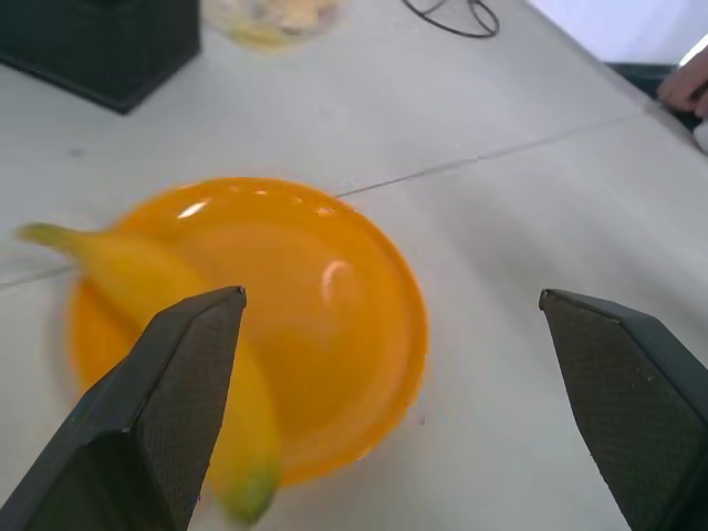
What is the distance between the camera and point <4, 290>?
~246 mm

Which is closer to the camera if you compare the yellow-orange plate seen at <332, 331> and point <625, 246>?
The yellow-orange plate seen at <332, 331>

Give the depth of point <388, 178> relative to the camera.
~394 mm

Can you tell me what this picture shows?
A robot gripper's two dark fingers reach over a pale surface where a yellow banana lies across an orange plate.

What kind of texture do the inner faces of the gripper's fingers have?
They have a fine, grid-like texture.

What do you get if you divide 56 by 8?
Seven

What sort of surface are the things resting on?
A whitish, flat surface with a seam

